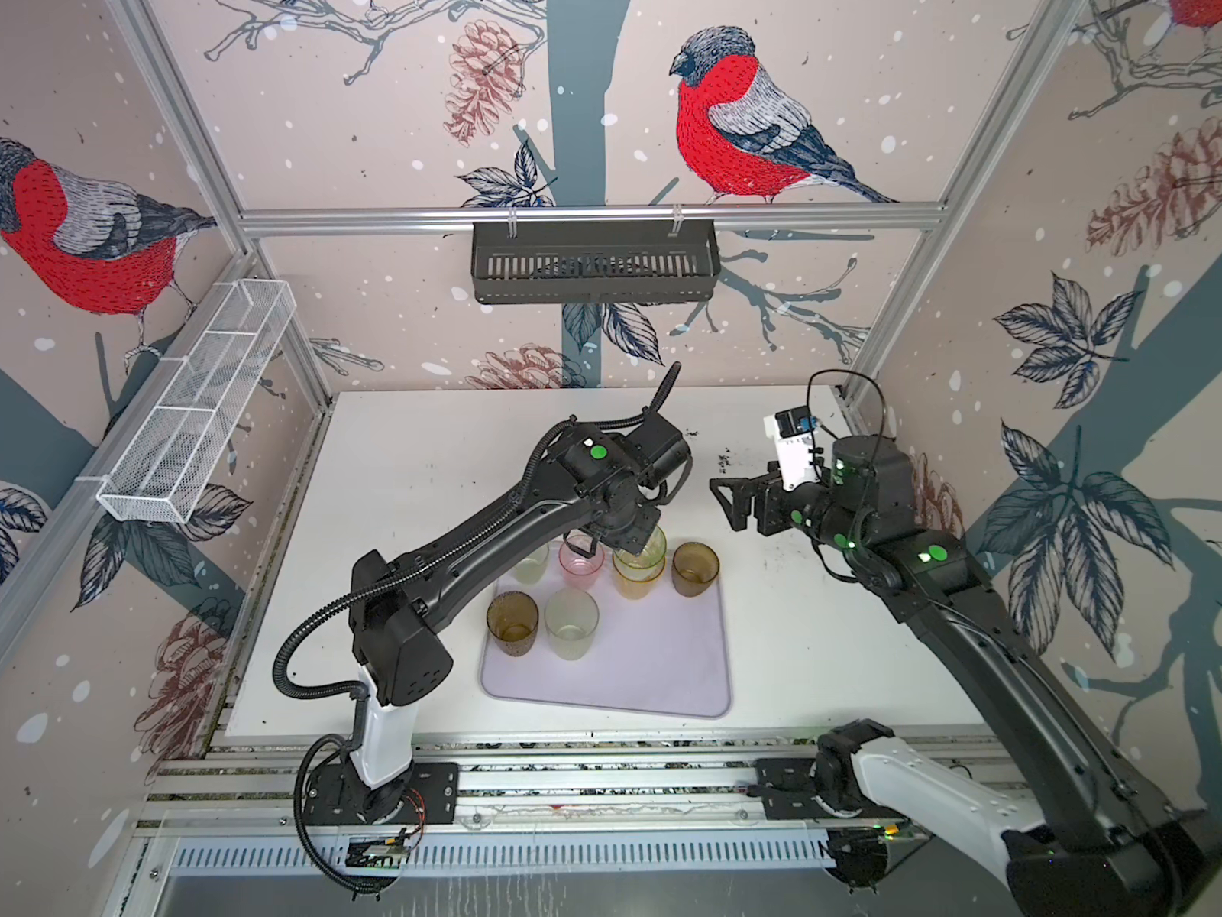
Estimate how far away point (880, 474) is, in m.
0.513
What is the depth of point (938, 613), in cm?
47.0
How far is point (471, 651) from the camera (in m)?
0.872
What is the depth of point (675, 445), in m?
0.598
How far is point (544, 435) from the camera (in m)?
0.545
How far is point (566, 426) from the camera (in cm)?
56.2
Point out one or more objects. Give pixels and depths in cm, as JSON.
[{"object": "olive amber textured glass", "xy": [513, 621], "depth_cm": 87.5}, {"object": "dark amber textured glass", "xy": [696, 565], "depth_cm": 91.8}, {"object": "tall pale green glass", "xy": [570, 613], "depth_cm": 81.4}, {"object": "lavender plastic tray", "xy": [661, 652], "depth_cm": 86.5}]
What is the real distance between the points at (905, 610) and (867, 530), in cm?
7.7
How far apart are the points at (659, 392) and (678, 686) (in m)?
0.463
